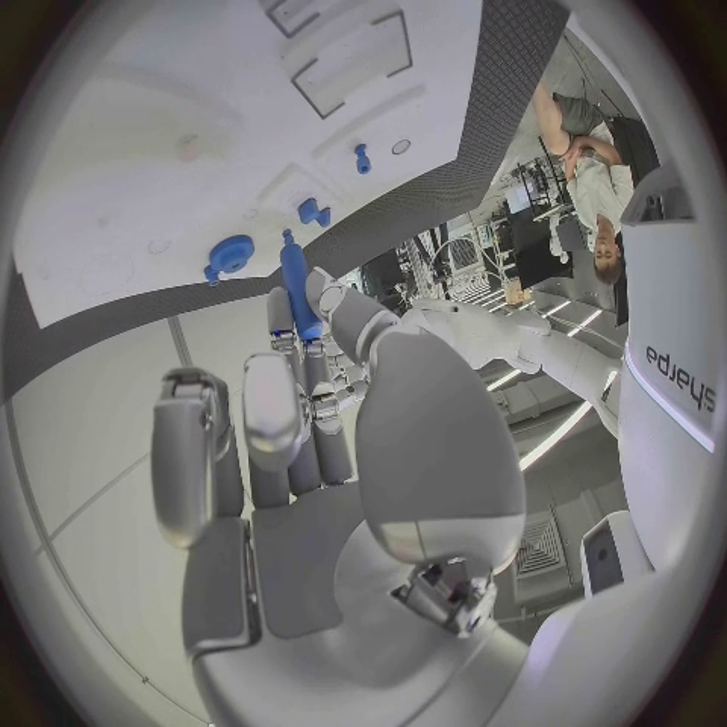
nearest pick (the point at (397,205), the point at (264,277))	The point at (397,205)
3D dist the point at (391,170) to the point at (335,179)	7.9cm
camera depth of the point at (191,243)	16.8cm
the point at (397,205) to the point at (264,277) straight line	30.7cm
closer to viewer the point at (496,347) vs the point at (391,170)	The point at (391,170)
less depth (the point at (335,179) vs the point at (374,224))	The point at (335,179)
distance from the point at (496,347) to the point at (191,243)	50.2cm
